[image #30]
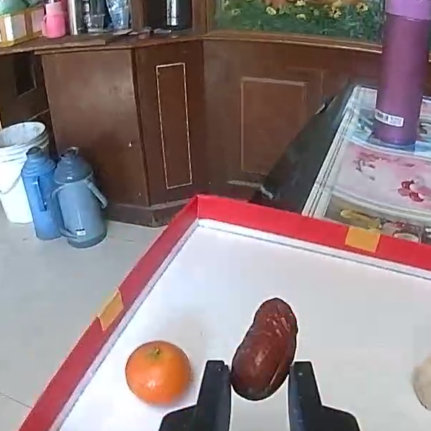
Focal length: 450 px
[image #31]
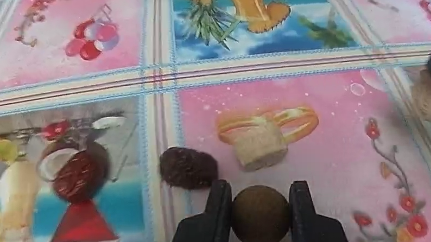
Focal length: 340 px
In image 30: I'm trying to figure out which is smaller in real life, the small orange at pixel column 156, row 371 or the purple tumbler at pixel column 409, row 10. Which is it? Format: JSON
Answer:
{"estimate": "small orange"}
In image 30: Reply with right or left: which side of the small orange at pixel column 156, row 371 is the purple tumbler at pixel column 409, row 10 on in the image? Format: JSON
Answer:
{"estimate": "right"}
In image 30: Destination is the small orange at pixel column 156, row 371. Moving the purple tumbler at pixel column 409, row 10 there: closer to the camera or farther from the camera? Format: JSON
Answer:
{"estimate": "closer"}
